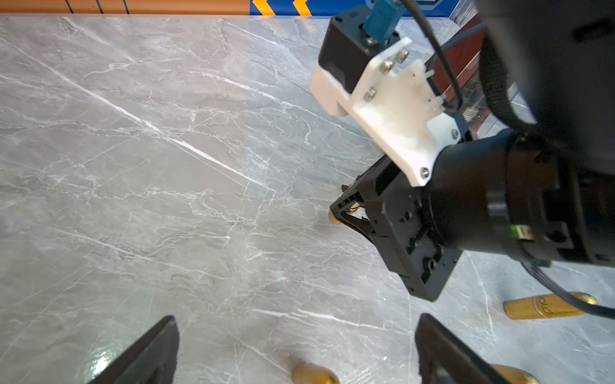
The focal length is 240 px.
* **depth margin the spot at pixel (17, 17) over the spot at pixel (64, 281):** 11.0 centimeters
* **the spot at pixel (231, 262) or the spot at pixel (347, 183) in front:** the spot at pixel (231, 262)
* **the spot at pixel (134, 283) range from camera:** 19.8 centimeters
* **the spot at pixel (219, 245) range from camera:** 23.0 centimeters
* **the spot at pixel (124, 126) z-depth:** 26.3 centimeters
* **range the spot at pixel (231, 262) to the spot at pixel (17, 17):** 41.4 centimeters
